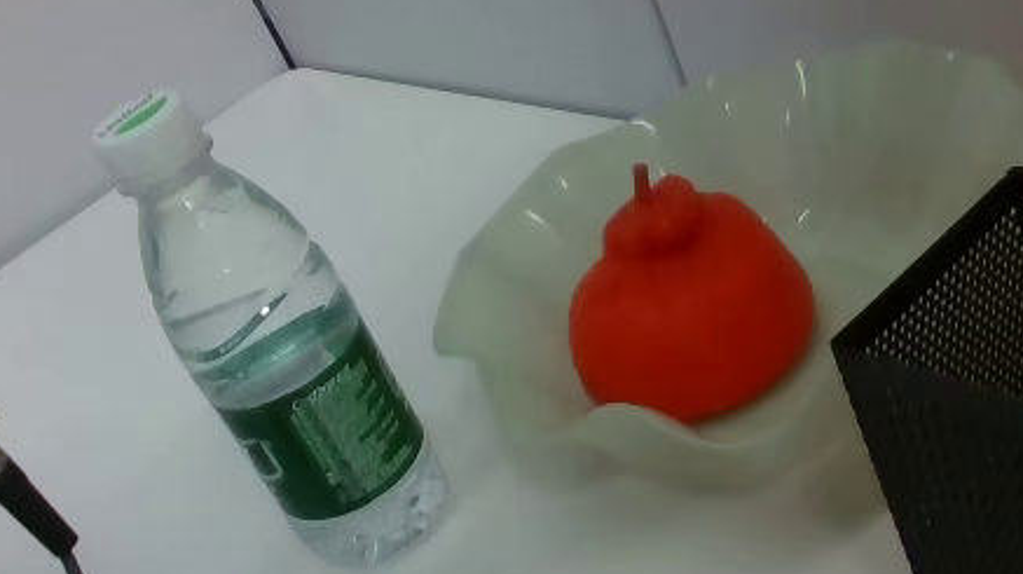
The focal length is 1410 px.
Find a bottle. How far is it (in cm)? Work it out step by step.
Pixel: (279, 366)
Edges: (130, 101), (401, 553)
Size in the image = √((401 - 130)² + (553 - 101)²) = 527 px
True size ≈ 17.8 cm
Distance = focal length × true size / size in the image = 1410 × 17.8 / 527 = 47.6 cm
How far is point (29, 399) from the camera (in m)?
0.726
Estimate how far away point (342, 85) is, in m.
0.894
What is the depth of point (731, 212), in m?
0.485
